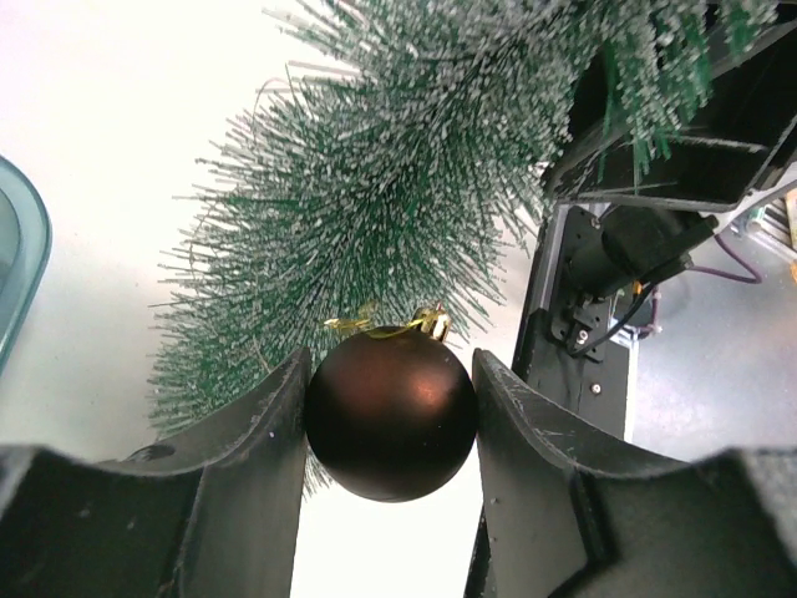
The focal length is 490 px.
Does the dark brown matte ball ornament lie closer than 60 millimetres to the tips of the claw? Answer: yes
